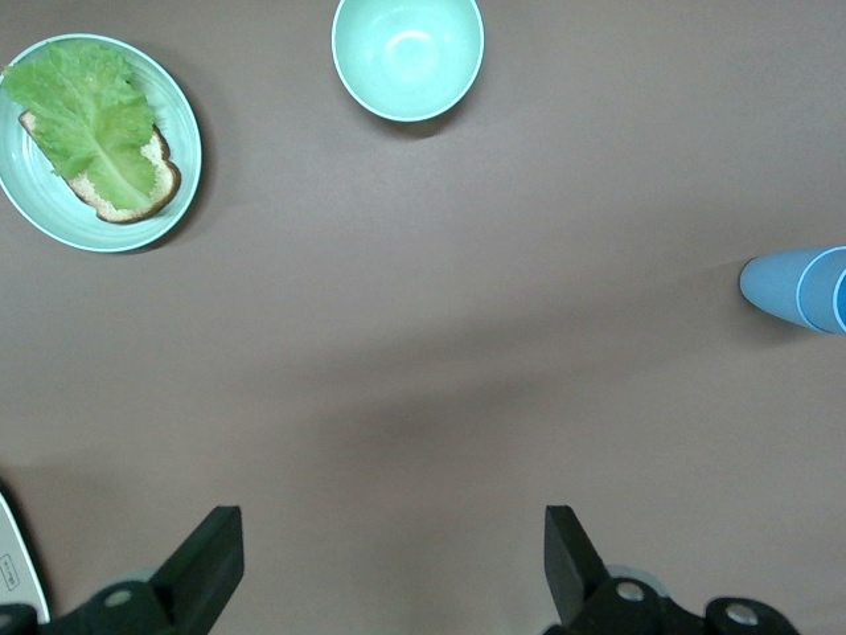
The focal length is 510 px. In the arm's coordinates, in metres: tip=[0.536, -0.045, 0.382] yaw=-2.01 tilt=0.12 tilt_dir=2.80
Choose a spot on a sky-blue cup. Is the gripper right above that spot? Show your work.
Sky-blue cup: pixel (821, 287)
Spot straight below the gripper: (412, 307)
Error right in the picture ≈ 0.349 m
Error up in the picture ≈ 0.029 m
Picture right, in the arm's axes = (cos(yaw), sin(yaw)) = (cos(-2.01), sin(-2.01)) = (-0.425, -0.905)
Picture up, in the arm's axes = (-sin(yaw), cos(yaw)) = (0.905, -0.425)
Move = error right · picture right + error up · picture up = 0.349 · (-0.425, -0.905) + 0.029 · (0.905, -0.425) = (-0.122, -0.328) m
Goal = tip + move = (0.536, -0.045) + (-0.122, -0.328) = (0.414, -0.373) m
Length of the move = √((-0.122)² + (-0.328)²) = 0.350 m
Lined up (within 0.02 m)? 0.350 ≥ 0.02, so no
